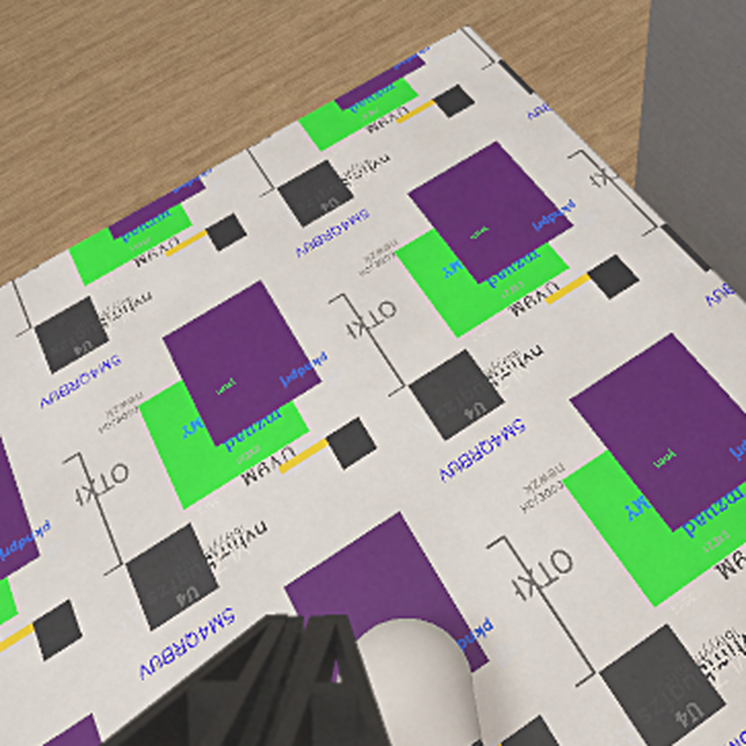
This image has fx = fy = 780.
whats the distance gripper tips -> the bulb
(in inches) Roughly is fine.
About 8 inches.
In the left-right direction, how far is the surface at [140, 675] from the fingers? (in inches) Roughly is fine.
5 inches left.
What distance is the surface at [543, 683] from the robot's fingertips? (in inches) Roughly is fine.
About 9 inches.
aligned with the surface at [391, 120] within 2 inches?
Nope.
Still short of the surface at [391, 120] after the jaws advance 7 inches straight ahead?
Yep.
